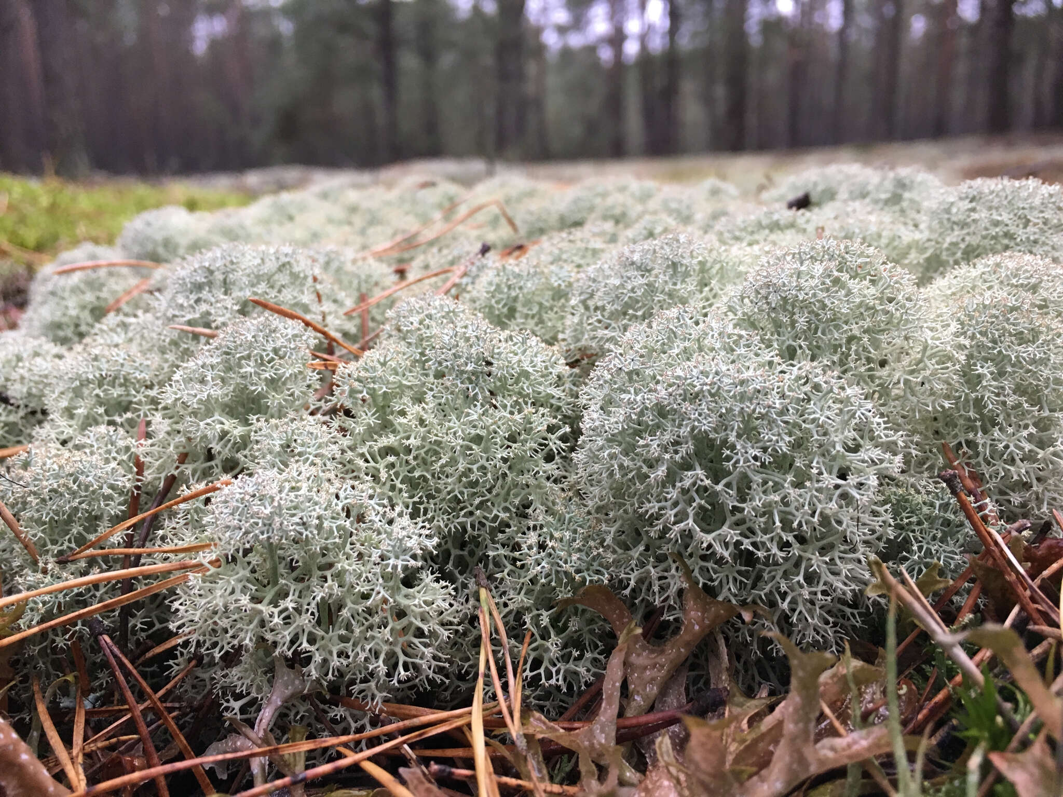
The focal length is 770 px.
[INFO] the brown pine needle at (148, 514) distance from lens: 144 millimetres
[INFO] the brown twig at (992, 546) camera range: 126 millimetres
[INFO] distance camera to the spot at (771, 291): 146 millimetres
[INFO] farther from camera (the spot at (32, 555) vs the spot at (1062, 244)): the spot at (1062, 244)
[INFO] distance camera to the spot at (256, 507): 121 millimetres
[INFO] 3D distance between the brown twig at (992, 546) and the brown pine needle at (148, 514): 149 millimetres
